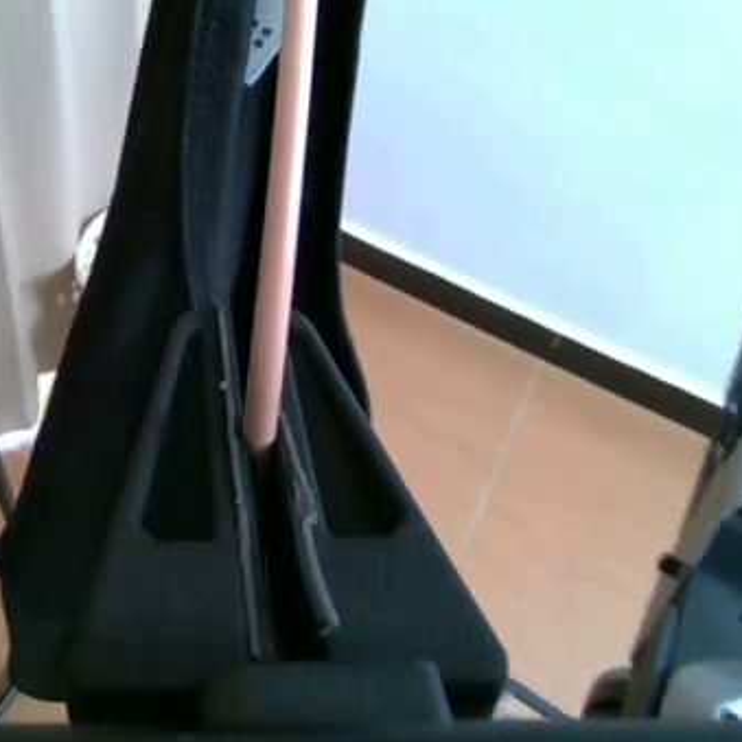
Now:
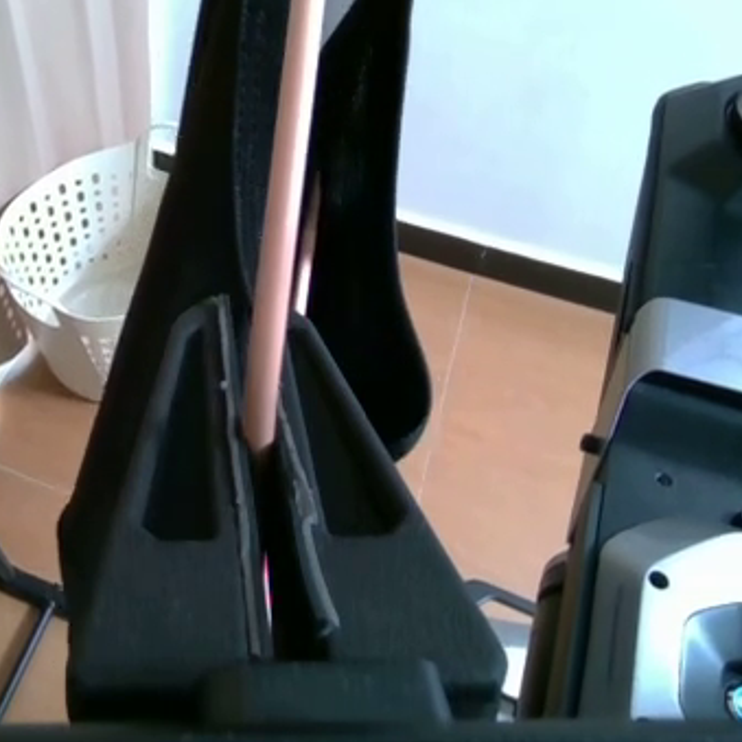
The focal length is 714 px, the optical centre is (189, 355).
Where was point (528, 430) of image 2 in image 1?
[577, 528]
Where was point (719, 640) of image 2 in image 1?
out of view
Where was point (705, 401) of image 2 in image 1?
out of view
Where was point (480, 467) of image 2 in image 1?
[521, 556]
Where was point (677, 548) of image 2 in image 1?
out of view
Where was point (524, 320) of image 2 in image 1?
[590, 415]
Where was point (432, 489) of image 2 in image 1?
[468, 569]
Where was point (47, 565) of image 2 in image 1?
hidden
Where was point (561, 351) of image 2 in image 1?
[621, 454]
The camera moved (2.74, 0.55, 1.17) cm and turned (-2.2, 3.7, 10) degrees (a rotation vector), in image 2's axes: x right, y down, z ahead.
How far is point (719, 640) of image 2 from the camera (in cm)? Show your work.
Match in image 1: out of view, so can't triangulate
Depth by eye ~ 28.6 cm
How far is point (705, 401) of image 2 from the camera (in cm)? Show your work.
Match in image 1: out of view, so can't triangulate
Depth by eye ~ 34.5 cm
